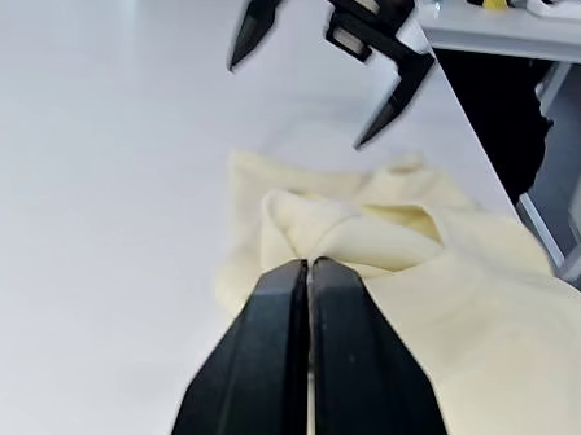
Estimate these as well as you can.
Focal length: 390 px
Input: Going by depth from the camera, is the spot at pixel (130, 326) the nearer one relative to the spot at pixel (257, 145)?
(1) No
(2) Yes
Output: (2) Yes
Input: Between the spot at pixel (61, 355) and the spot at pixel (26, 425), which is at greater depth?
(1) the spot at pixel (26, 425)
(2) the spot at pixel (61, 355)
Output: (2) the spot at pixel (61, 355)
Input: What's the depth of the spot at pixel (167, 275) in this frame?
(1) 0.147 m
(2) 0.247 m
Output: (2) 0.247 m
Input: How far off is the spot at pixel (280, 361) from whoever took this picture?
(1) 0.060 m
(2) 0.026 m
(3) 0.040 m
Output: (1) 0.060 m
Input: Camera-to-spot at pixel (385, 51) range?
(1) 0.498 m
(2) 0.303 m
(3) 0.817 m
(4) 1.340 m
Output: (2) 0.303 m
